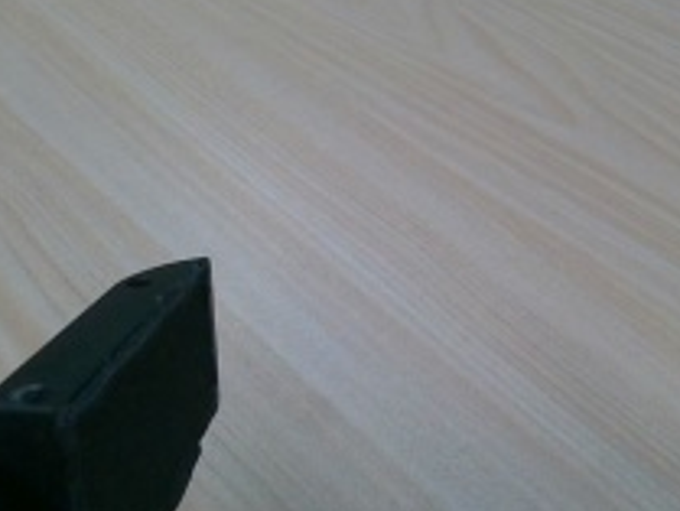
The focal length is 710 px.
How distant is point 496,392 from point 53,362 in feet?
0.38

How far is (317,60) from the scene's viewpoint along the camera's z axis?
0.24 metres

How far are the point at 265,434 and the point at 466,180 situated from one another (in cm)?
9.8

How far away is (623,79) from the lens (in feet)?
0.82

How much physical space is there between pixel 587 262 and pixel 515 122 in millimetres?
60

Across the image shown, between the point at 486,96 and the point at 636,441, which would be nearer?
the point at 636,441

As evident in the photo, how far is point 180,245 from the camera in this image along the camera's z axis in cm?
18.9

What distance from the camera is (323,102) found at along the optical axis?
0.749ft

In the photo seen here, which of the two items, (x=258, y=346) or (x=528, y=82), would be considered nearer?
(x=258, y=346)

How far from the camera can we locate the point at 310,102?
228mm

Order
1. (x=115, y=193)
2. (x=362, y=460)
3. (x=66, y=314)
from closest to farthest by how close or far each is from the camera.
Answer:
(x=362, y=460) < (x=66, y=314) < (x=115, y=193)

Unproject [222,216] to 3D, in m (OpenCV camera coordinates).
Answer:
(-0.031, -0.011, 0.195)

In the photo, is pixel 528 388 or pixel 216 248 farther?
pixel 216 248

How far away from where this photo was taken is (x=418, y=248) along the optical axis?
0.629 ft

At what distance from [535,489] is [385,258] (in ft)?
0.23

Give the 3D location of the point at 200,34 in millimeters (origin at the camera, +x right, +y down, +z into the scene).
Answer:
(-47, -76, 247)

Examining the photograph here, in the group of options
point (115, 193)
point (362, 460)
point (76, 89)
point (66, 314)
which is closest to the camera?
point (362, 460)

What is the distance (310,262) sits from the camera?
18.7 cm

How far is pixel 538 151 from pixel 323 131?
0.07 metres

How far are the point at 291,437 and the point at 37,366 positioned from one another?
8.9 cm

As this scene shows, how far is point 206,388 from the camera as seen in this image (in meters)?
0.10

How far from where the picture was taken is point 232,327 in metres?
0.17

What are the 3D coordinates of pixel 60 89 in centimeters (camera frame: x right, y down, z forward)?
(-8.5, -5.1, 22.5)
